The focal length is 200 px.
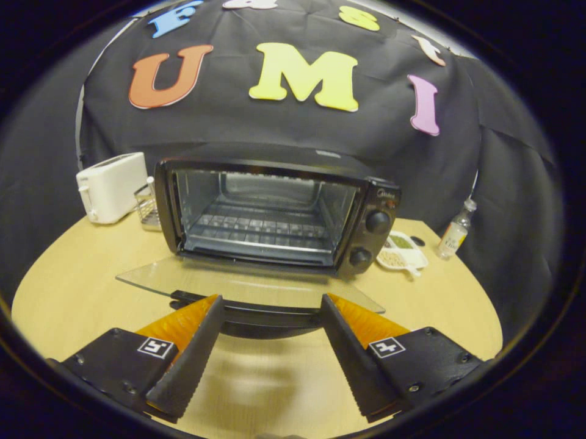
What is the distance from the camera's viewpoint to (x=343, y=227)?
0.283 meters

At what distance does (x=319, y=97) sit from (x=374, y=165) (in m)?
0.325

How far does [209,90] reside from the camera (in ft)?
1.472

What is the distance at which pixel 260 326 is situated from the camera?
0.125 m

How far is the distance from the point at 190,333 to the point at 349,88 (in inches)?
29.88

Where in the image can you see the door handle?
[259,317]

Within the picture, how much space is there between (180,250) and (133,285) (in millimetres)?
114

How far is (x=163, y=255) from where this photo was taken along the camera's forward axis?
305 mm

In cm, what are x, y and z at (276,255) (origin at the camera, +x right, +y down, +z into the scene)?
(-2.6, 6.4, 30.4)

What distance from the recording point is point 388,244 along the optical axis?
429 mm

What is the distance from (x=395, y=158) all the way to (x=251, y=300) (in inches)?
27.25

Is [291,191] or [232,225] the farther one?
[291,191]

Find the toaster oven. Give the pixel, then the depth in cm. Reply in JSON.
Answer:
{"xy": [274, 211], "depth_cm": 43.6}

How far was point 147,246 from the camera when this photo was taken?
31.5cm

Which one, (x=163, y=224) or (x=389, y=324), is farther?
(x=163, y=224)

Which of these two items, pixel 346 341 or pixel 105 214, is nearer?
pixel 346 341

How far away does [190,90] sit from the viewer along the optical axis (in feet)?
1.414

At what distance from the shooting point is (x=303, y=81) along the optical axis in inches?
18.76

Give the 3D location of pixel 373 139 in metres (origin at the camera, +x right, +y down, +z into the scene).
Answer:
(0.285, -0.312, 0.584)
